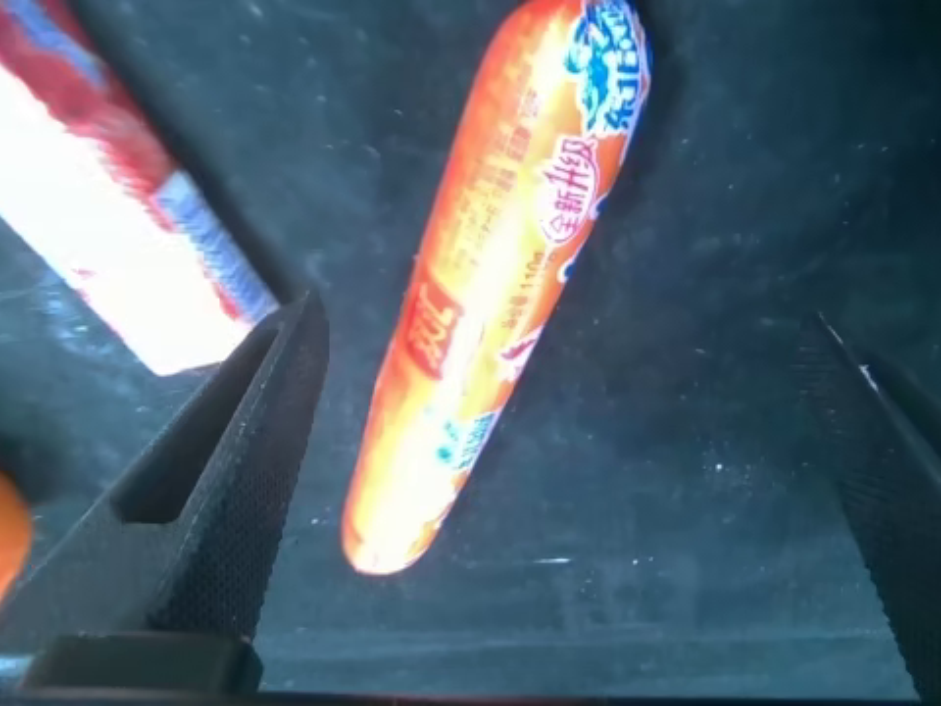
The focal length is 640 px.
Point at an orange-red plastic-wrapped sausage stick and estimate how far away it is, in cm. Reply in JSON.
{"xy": [559, 95], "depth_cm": 9.5}
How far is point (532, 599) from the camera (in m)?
0.245
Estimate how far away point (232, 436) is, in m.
0.096
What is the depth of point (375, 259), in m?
0.146
